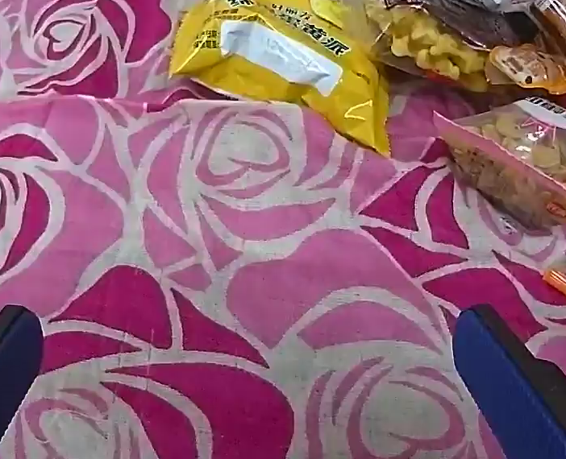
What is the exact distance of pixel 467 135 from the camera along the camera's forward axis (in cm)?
17.8

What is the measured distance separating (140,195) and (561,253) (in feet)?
0.602

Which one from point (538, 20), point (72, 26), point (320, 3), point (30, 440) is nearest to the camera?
point (30, 440)

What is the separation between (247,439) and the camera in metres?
0.153

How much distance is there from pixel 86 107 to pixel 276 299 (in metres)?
0.140

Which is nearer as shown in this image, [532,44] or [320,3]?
[532,44]

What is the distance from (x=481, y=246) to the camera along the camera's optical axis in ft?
0.633

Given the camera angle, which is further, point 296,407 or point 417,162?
point 417,162

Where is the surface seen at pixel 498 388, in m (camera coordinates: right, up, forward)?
(0.043, -0.033, 0.090)

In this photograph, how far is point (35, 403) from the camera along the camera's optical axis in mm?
154

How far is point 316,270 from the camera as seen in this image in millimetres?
188

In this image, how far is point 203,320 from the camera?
17.6 centimetres

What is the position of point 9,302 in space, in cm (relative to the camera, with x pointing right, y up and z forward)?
(-10.9, -3.2, 17.7)

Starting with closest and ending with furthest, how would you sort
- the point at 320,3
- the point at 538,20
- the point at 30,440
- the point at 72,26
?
the point at 30,440 < the point at 538,20 < the point at 320,3 < the point at 72,26

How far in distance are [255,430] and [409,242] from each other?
0.306 ft

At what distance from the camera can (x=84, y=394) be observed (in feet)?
0.518

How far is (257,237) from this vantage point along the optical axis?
19.5 cm

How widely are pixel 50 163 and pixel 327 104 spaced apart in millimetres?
132

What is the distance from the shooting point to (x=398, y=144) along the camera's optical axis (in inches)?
8.69

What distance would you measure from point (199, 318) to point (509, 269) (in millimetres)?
122

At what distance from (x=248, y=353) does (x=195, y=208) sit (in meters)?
0.067

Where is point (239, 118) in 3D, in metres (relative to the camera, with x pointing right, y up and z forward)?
(-0.020, 0.051, 0.226)

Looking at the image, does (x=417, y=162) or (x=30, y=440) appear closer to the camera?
(x=30, y=440)
